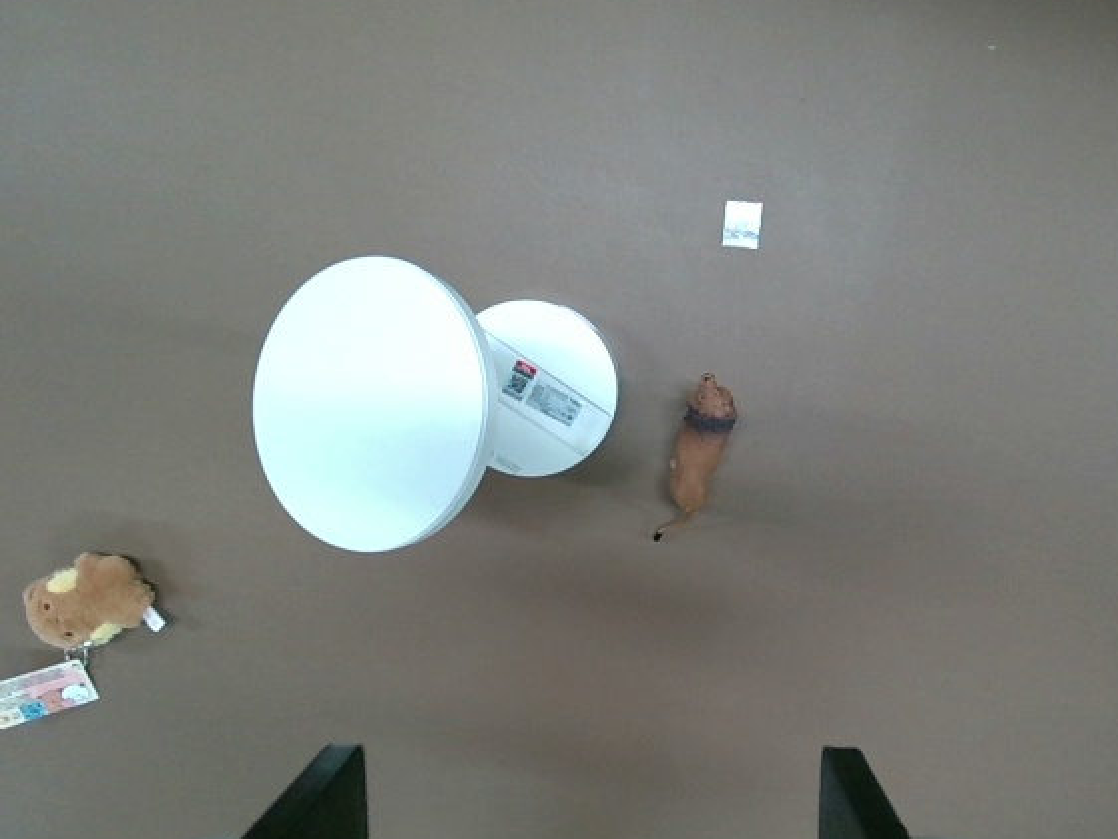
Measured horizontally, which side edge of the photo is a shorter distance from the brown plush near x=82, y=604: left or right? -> left
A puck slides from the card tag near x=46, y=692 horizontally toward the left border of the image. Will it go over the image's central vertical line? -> no
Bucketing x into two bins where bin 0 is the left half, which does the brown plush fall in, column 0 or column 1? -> column 0
